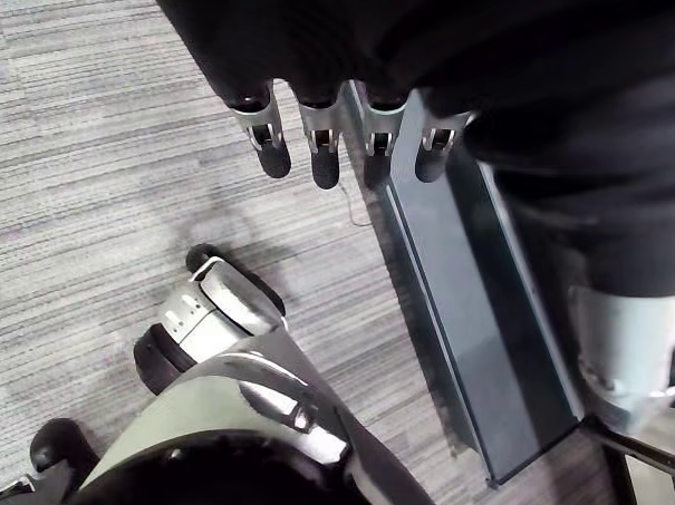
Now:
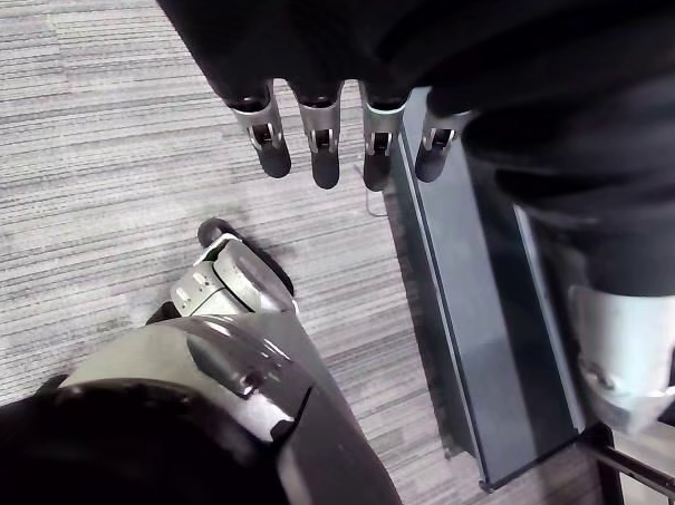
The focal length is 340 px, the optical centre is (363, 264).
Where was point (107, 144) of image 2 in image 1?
[83, 183]
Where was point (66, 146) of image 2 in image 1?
[42, 190]
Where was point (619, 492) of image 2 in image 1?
[626, 471]
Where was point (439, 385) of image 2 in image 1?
[438, 385]
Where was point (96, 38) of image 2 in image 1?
[61, 78]
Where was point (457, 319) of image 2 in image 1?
[449, 323]
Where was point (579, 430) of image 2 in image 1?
[579, 418]
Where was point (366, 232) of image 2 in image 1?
[352, 243]
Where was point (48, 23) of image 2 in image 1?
[10, 69]
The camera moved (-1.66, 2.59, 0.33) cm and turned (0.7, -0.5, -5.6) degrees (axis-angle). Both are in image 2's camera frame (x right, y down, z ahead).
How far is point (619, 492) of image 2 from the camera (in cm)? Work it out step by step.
Match in image 1: (626, 471)
Lens distortion: small
Without the rotation = (626, 471) rotated by (-0.7, 0.5, 5.6) degrees = (611, 503)
Disparity in y = 503 − 492 = 11 px
Pixels from centre = 503 − 264 = 239 px
Depth = (focal length × move down − pixels from centre × move ahead) / disparity = (340 × 2.59 − 239 × 0.33) / 11 = (880.6 − 78.87) / 11 = 801.73 / 11 = 72.9 cm
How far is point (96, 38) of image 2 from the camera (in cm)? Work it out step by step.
Match in image 1: (61, 78)
Lens distortion: small
Without the rotation = (61, 78) rotated by (-0.7, 0.5, 5.6) degrees = (87, 57)
Disparity in y = 57 − 38 = 19 px
Pixels from centre = 57 − 264 = -207 px
Depth = (focal length × move down − pixels from centre × move ahead) / disparity = (340 × 2.59 − (-207) × 0.33) / 19 = (880.6 − (-68.31)) / 19 = 948.91 / 19 = 49.9 cm
